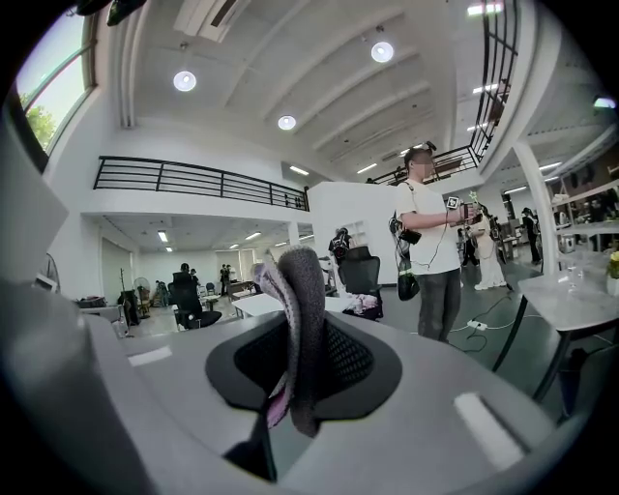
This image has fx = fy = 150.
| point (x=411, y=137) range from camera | 5573 mm |
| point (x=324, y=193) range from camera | 4934 mm |
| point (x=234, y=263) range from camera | 7365 mm |
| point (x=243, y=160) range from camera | 4014 mm |
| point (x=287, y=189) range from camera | 5129 mm |
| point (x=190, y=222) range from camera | 3610 mm |
